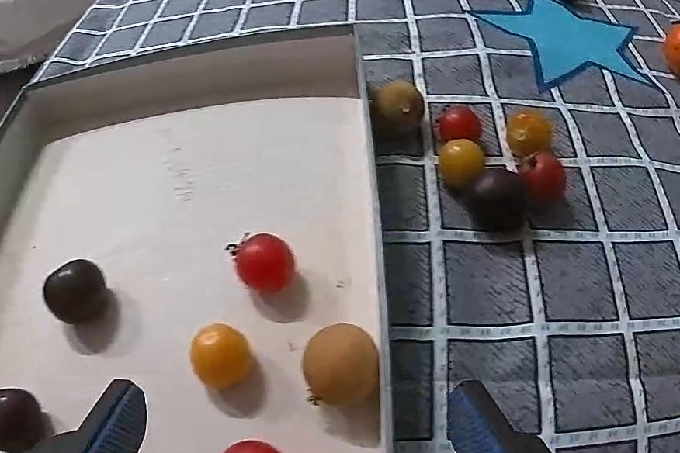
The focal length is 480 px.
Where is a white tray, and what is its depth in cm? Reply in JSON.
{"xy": [174, 162], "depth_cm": 23.5}
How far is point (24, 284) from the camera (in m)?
0.210
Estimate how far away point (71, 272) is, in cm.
18.3
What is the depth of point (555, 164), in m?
0.177
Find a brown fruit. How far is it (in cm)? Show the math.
Location: (340, 364)
Opposite edges: (338, 323), (342, 403)
Size in pixels = sqrt((342 - 338)^2 + (403 - 323)^2) = 80 px
Physical size: about 2.6 cm
Distance from the camera = focal length * physical size / size in pixels = 480 * 2.6 / 80 = 15.6 cm
